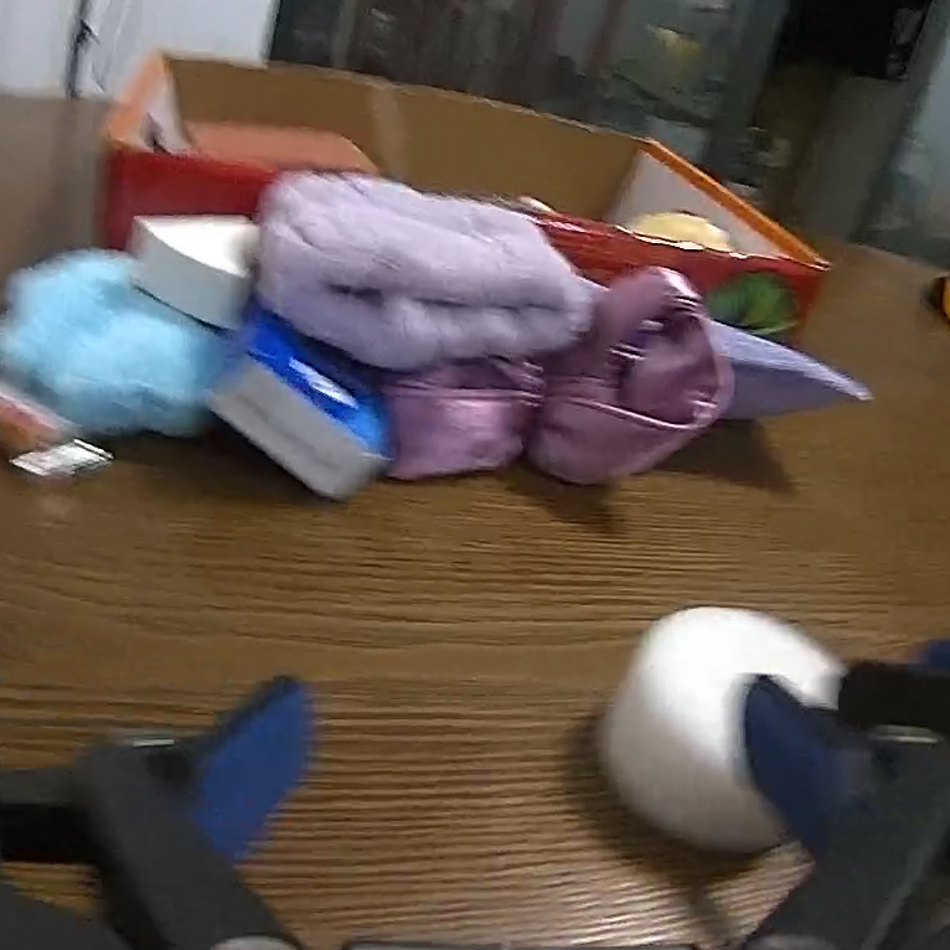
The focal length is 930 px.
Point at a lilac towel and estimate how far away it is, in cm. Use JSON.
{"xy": [403, 277], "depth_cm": 27.6}
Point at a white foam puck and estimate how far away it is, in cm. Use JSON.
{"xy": [671, 731], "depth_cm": 20.4}
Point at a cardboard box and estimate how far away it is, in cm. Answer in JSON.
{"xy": [754, 283], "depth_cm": 41.3}
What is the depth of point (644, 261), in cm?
38.8
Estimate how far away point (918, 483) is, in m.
0.422
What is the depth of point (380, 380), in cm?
29.7
